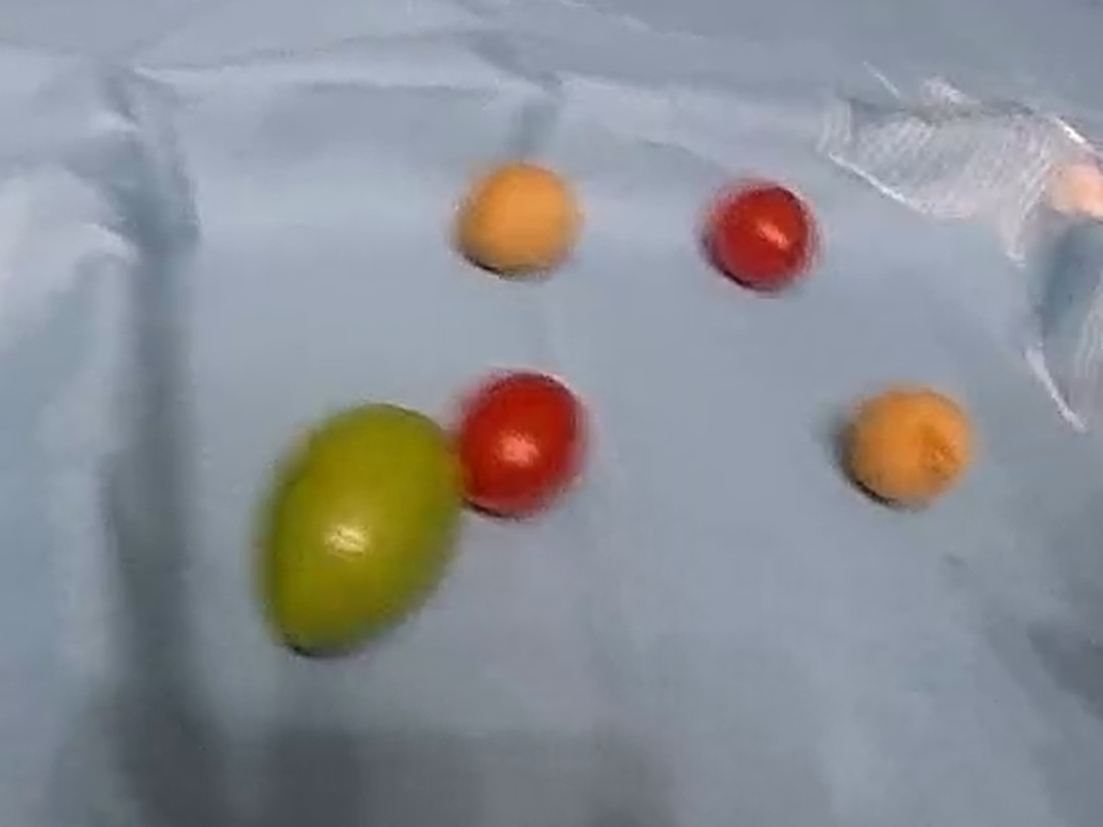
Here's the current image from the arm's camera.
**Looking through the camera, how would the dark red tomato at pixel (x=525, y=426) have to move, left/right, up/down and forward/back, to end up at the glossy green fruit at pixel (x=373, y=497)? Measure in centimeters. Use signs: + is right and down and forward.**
(-2.5, 1.5, -3.1)

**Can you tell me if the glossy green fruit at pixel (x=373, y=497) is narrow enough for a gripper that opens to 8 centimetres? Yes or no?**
yes

